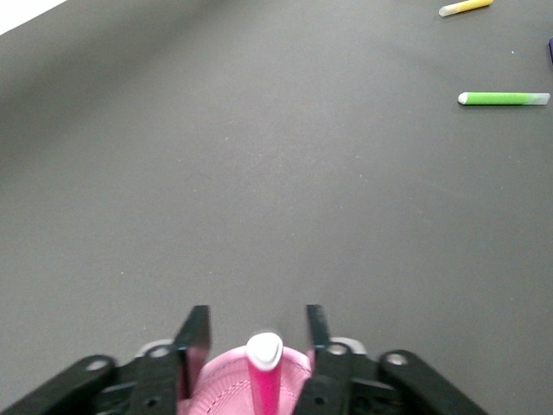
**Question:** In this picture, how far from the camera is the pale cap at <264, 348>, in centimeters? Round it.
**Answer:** 16 cm from the camera.

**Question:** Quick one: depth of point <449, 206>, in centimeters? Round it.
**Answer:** Looks like 35 cm.

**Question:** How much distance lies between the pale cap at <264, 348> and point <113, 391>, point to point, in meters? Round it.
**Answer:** ~0.07 m

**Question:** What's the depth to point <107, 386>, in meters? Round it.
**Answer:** 0.10 m, roughly.

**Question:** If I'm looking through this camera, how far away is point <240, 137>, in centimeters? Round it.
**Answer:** Point <240, 137> sits about 38 cm away.

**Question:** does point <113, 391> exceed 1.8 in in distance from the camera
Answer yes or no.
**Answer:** yes

